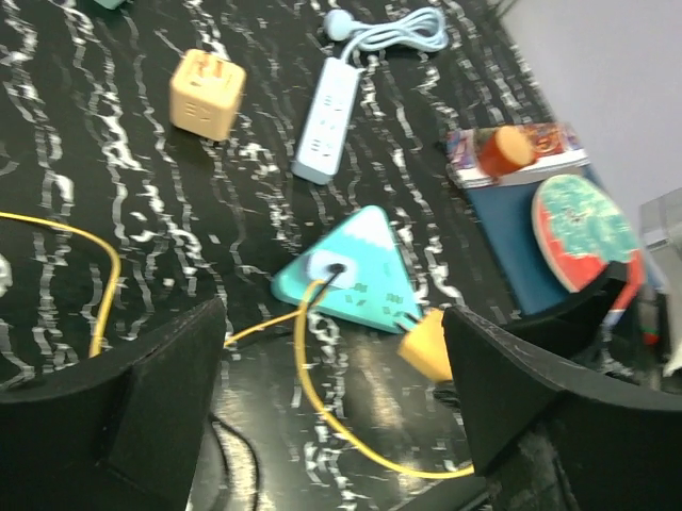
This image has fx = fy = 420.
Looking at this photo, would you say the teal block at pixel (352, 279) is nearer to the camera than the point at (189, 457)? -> No
